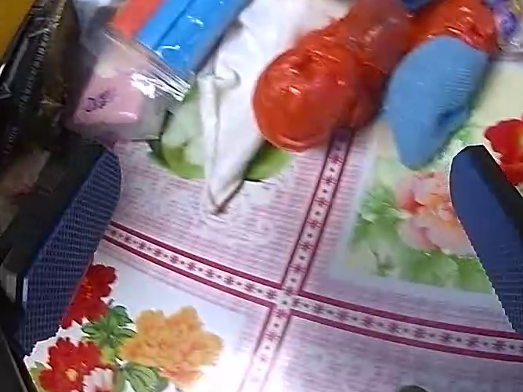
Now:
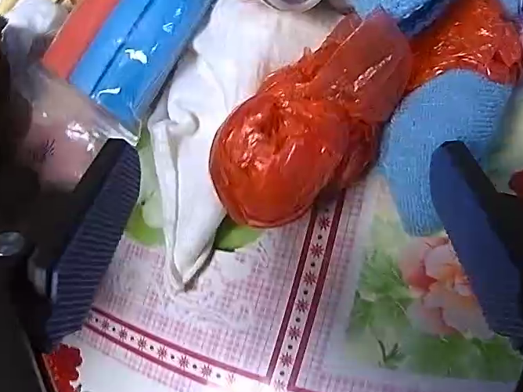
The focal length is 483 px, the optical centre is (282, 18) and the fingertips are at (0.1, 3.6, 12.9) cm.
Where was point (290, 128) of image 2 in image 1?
[318, 67]
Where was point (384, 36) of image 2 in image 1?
[390, 6]
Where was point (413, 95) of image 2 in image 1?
[410, 54]
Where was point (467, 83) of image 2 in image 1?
[451, 47]
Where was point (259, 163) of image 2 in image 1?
[294, 89]
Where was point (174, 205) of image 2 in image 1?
[214, 144]
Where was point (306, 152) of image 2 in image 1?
[329, 84]
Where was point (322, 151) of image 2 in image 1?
[341, 84]
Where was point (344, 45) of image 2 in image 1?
[361, 13]
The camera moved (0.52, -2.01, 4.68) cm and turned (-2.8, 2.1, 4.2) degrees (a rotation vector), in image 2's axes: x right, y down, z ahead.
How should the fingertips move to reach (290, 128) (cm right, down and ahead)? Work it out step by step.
Match in image 1: (318, 67)
Lens distortion: small
With the camera's turn undone = (318, 67) rotated by (2.8, -2.1, -4.2) degrees = (303, 41)
Parallax in y = 41 − 128 = -87 px
Pixels from centre = 41 − 18 = 23 px
Depth = (focal length × move down − pixels from centre × move ahead) / parallax = (483 × (-2.01) − 23 × 4.68) / (-87) = (-970.83 − 107.64) / (-87) = -1078.47 / (-87) = 12.4 cm
Right of the camera = (x − centre x) × depth / focal length = (290 − 282) × 12.4 / 483 = 0.2 cm
Down from the camera = (y − centre y) × depth / focal length = (128 − 18) × 12.4 / 483 = 2.8 cm
Offset = (right, down, depth) − fingertips = (0.2, 2.8, 12.4) − (0.1, 3.6, 12.9) = (0.1, -0.8, -0.5) cm
Between the fingers? yes
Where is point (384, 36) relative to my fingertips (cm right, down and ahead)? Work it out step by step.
Match in image 1: (390, 6)
Lens distortion: small
With the camera's turn undone = (390, 6) rotated by (2.8, -2.1, -4.2) degrees = (370, -25)
Parallax in y = -25 − 36 = -61 px
Pixels from centre = -25 − 18 = -43 px
Depth = (focal length × move down − pixels from centre × move ahead) / parallax = (483 × (-2.01) − (-43) × 4.68) / (-61) = (-970.83 − (-201.24)) / (-61) = -769.59 / (-61) = 12.6 cm
Right of the camera = (x − centre x) × depth / focal length = (384 − 282) × 12.6 / 483 = 2.7 cm
Down from the camera = (y − centre y) × depth / focal length = (36 − 18) × 12.6 / 483 = 0.5 cm
Offset = (right, down, depth) − fingertips = (2.7, 0.5, 12.6) − (0.1, 3.6, 12.9) = (2.6, -3.1, -0.3) cm
Between the fingers? no
